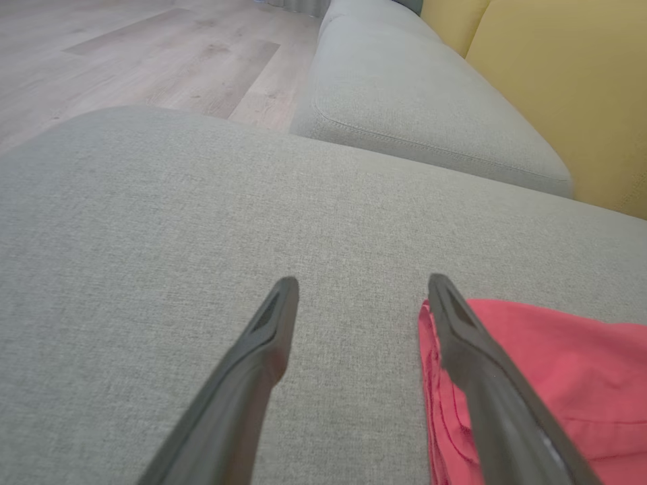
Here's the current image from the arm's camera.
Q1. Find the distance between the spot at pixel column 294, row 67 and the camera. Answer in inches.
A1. 72.8 inches

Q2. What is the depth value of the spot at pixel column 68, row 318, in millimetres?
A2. 181 millimetres

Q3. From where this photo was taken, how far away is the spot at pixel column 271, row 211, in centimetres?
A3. 26.7 centimetres

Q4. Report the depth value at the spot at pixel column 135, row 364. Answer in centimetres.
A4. 16.7 centimetres

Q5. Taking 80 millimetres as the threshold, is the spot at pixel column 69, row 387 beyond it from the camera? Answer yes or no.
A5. yes

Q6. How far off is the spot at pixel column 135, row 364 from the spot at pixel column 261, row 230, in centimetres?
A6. 11.6 centimetres

